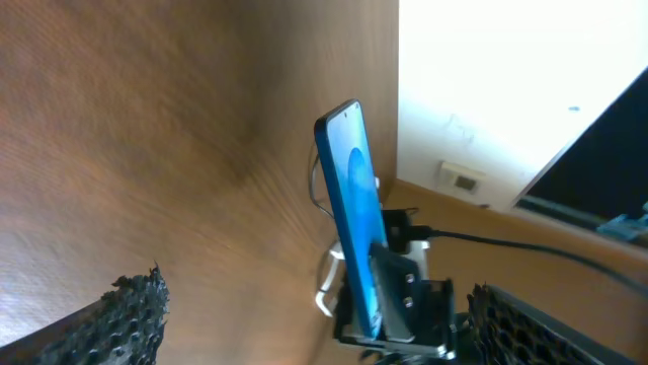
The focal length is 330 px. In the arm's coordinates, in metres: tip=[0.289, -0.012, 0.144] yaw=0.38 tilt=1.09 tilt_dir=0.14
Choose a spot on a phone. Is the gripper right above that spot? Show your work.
Phone: pixel (340, 135)
Going straight down, the gripper lands at: (18, 149)
Offset right in the picture ≈ 0.115 m
Offset up in the picture ≈ -0.018 m (measured parallel to the ground, though from here the point appears above the landing spot)
Picture right, in the arm's axes = (cos(yaw), sin(yaw)) = (cos(0.38), sin(0.38)) = (0.929, 0.371)
Picture up, in the arm's axes = (-sin(yaw), cos(yaw)) = (-0.371, 0.929)
Move = offset right × picture right + offset up × picture up = 0.115 × (0.929, 0.371) + (-0.018) × (-0.371, 0.929) = (0.114, 0.026) m
New position = tip + move = (0.289, -0.012) + (0.114, 0.026) = (0.403, 0.014) m
Length of the move = √(0.114² + 0.026²) = 0.117 m
Lined up (within 0.02 m)? 0.117 ≥ 0.02, so no
